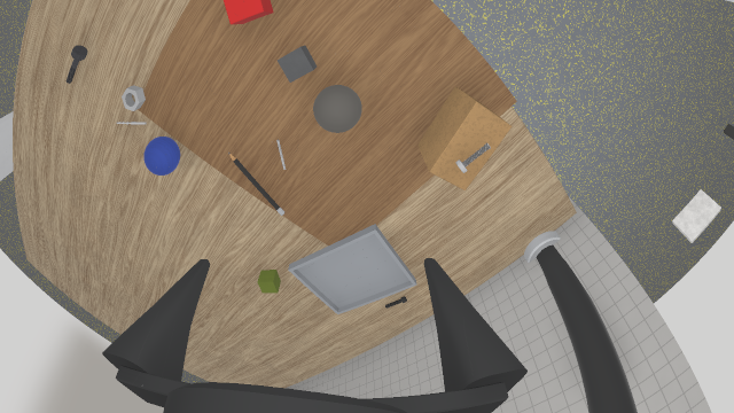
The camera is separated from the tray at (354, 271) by 52 centimeters.
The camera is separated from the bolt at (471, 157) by 30 centimeters.
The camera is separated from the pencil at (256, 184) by 41 centimeters.
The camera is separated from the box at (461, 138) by 30 centimeters.
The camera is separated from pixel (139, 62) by 30 centimeters.
